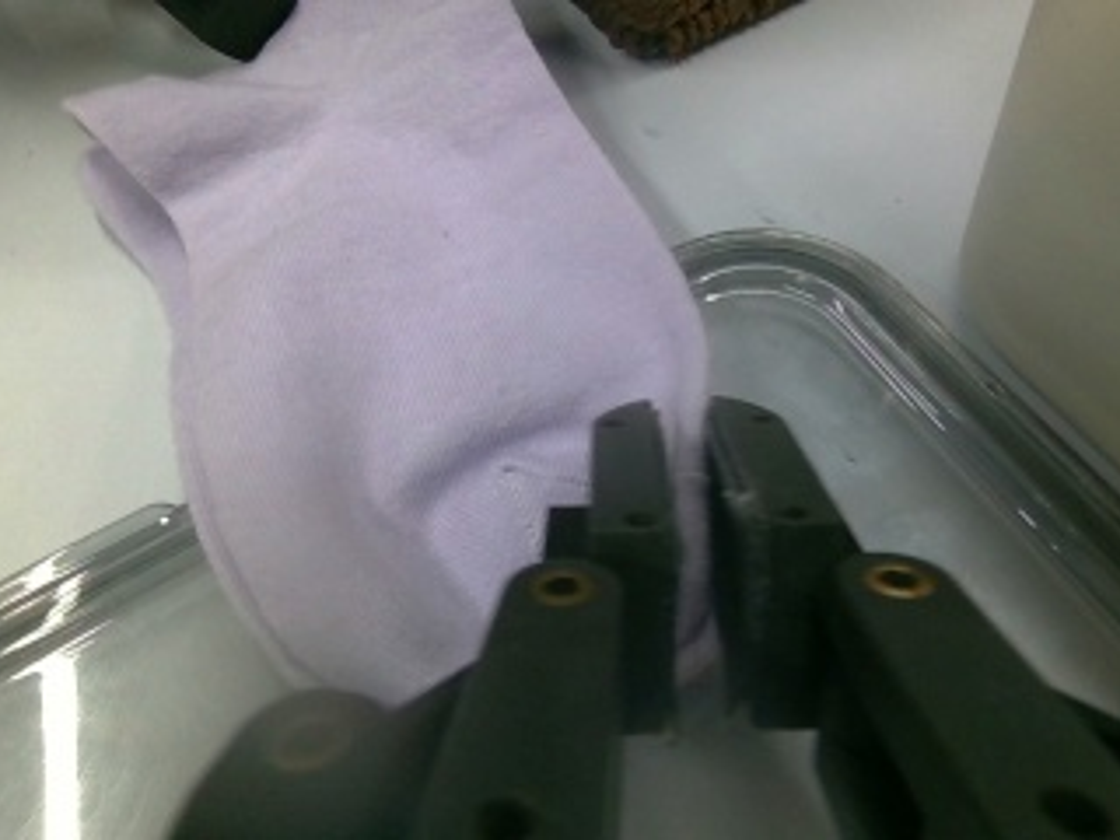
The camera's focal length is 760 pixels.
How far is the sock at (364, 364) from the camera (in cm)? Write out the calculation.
Actual span ≈ 8.1 cm
Opposite edges: (178, 425), (674, 264)
Apparent span = √((674 − 178)² + (425 − 264)²) = 521 px
Depth = focal length × actual span / apparent span = 760 × 8.1 / 521 = 11.8 cm
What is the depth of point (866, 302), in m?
0.135
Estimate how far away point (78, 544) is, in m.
0.131
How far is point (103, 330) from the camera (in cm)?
15.7
